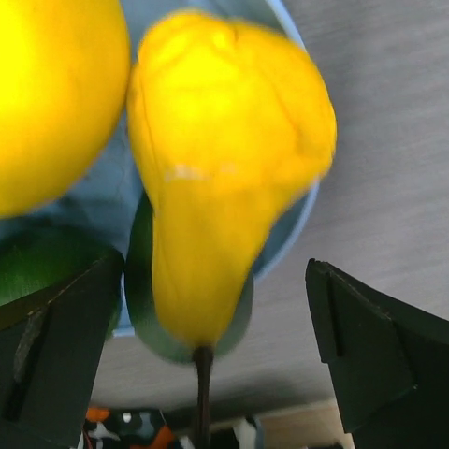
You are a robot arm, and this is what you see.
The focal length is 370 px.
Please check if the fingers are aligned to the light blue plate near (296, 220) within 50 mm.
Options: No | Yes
Yes
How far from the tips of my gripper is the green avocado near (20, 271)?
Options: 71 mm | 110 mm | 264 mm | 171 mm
71 mm
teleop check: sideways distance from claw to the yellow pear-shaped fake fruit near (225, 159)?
right 5 mm
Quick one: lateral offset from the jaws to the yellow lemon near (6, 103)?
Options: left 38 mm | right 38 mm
left 38 mm
